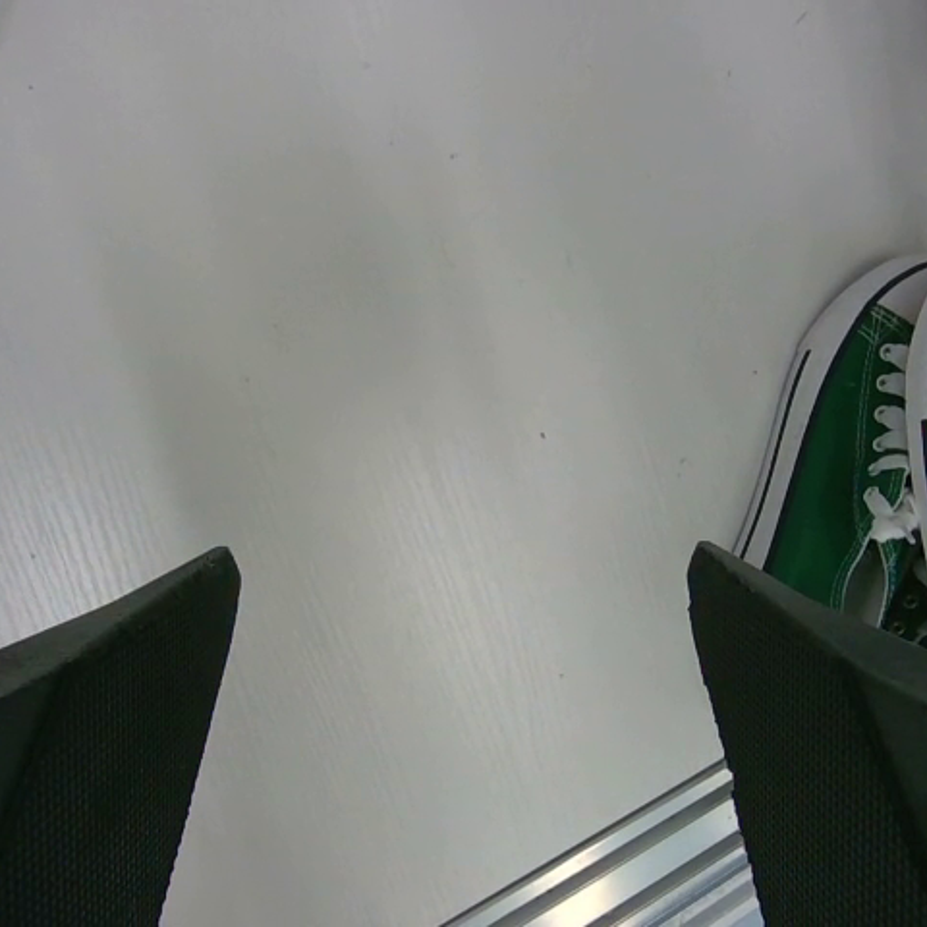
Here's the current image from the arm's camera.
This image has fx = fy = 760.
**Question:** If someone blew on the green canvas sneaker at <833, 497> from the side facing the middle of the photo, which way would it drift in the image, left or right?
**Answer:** right

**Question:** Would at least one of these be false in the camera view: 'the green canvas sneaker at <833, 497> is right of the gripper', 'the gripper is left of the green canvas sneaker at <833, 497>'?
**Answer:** no

